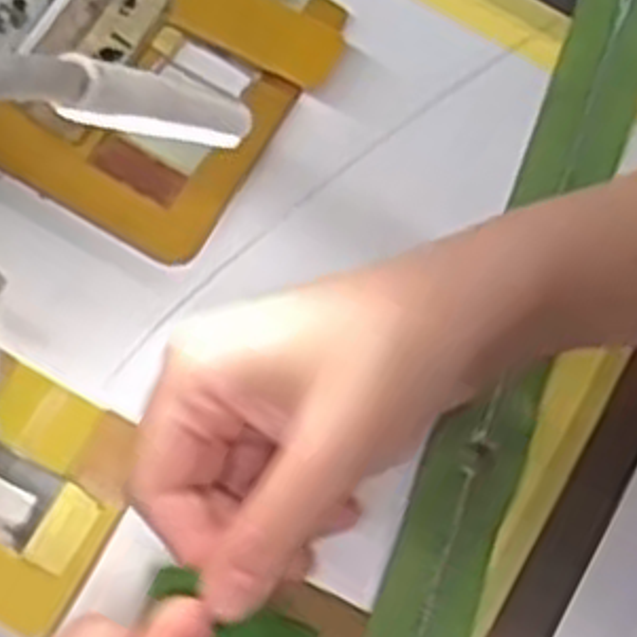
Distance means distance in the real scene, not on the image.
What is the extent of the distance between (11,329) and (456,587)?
6.48 inches

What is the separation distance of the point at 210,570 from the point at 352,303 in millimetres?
80

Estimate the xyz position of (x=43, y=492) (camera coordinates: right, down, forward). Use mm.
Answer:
(-86, 54, 443)

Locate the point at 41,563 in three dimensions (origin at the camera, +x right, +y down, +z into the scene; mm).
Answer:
(-85, 75, 433)

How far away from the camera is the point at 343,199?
481 millimetres

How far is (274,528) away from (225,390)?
0.126 feet

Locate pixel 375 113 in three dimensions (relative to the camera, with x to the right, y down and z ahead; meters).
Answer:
(0.020, -0.072, 0.486)

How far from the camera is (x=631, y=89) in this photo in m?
0.491

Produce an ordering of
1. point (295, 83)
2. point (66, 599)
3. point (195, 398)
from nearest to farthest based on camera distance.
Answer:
point (195, 398)
point (66, 599)
point (295, 83)

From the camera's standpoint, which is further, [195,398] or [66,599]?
[66,599]

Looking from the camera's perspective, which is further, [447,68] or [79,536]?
[447,68]

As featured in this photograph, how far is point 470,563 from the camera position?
1.467 feet

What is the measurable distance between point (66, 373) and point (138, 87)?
184 millimetres

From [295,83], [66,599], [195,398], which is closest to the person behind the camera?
[195,398]

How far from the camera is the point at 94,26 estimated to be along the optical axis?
48.0 cm

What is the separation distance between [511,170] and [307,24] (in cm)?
8.8

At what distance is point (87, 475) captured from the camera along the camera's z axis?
441mm

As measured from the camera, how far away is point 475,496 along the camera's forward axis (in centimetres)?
45.0

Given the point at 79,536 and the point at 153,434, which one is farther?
the point at 79,536

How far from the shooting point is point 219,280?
469 mm

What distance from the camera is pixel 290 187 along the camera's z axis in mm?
480

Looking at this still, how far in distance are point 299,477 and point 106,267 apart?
0.422 ft

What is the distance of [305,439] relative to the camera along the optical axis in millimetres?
369
